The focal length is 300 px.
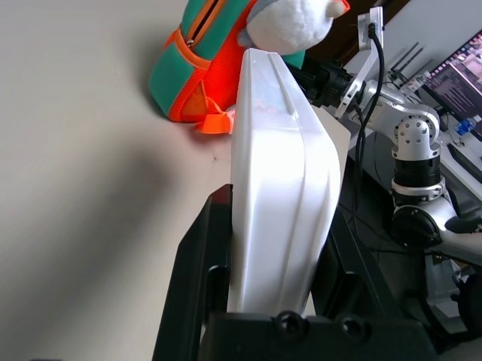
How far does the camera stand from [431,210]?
45.5 centimetres

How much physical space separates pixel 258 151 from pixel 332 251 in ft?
0.12

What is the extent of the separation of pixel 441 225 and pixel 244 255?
0.47 metres

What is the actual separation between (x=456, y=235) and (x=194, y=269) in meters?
0.49

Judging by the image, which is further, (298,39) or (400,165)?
(400,165)

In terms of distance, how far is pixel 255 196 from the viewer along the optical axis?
0.267 feet

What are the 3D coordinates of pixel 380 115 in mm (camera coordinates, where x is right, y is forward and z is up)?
(206, 435, 99)

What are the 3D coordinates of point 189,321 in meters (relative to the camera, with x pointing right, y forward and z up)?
(-0.012, 0.067, -0.031)

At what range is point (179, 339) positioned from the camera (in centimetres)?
6.3

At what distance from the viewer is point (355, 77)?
39.6 cm

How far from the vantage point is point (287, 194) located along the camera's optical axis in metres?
0.08

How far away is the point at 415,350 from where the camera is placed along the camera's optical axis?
0.197ft

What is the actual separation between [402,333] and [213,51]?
0.34 meters

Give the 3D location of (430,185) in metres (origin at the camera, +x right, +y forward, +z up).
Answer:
(0.291, 0.452, -0.004)

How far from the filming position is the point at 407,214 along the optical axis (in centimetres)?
46.9

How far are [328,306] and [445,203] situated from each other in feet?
1.55

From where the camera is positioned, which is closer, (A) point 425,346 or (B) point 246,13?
(A) point 425,346

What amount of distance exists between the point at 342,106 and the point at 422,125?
0.383ft

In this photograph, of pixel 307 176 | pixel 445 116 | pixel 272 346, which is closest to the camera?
pixel 272 346

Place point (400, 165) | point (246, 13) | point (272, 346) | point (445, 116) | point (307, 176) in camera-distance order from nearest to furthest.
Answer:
point (272, 346) → point (307, 176) → point (246, 13) → point (400, 165) → point (445, 116)

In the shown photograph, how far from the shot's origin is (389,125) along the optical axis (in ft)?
1.45

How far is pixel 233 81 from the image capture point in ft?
1.27
